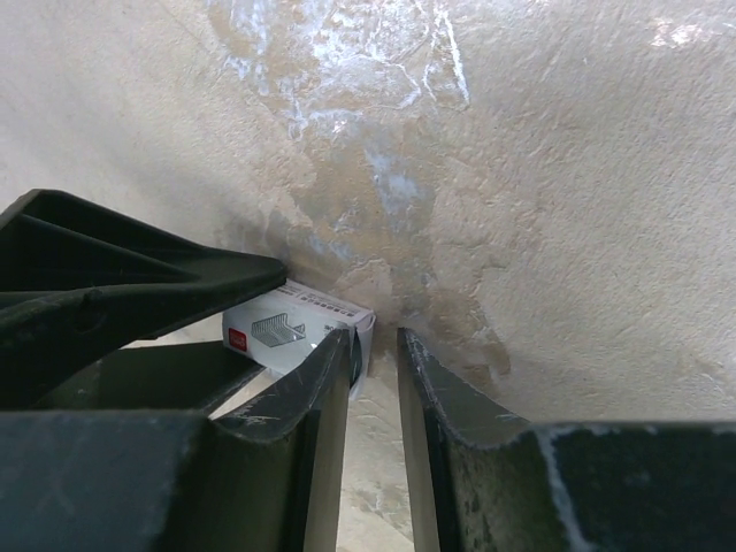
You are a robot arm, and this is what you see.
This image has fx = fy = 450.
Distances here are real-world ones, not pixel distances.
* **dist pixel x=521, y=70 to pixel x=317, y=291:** 0.098 meters.
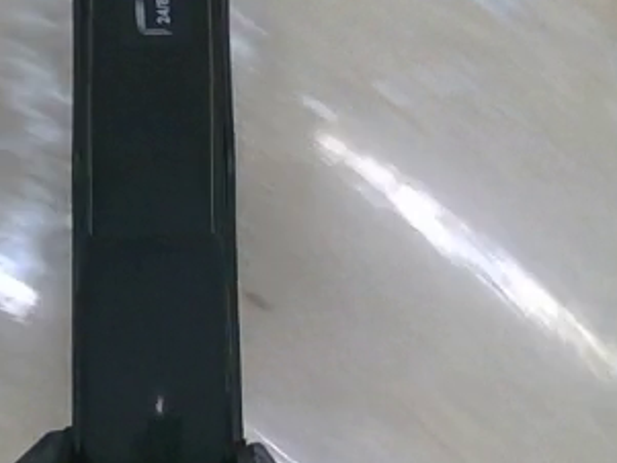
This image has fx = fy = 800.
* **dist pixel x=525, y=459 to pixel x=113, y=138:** 0.161 meters.
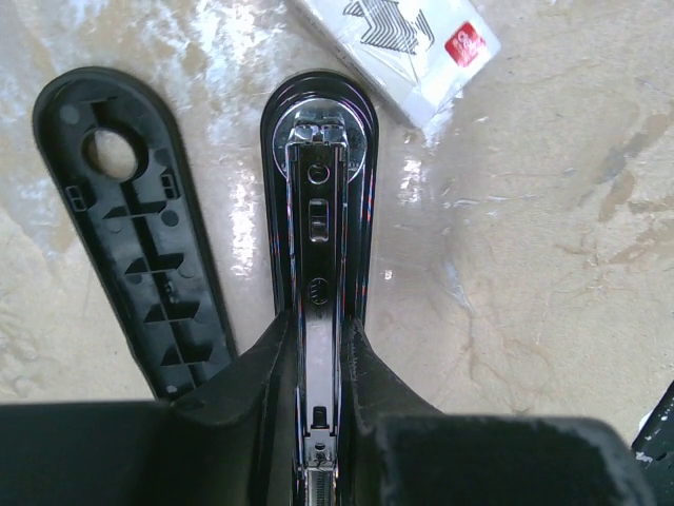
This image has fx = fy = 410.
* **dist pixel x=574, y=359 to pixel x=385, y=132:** 0.135 meters.
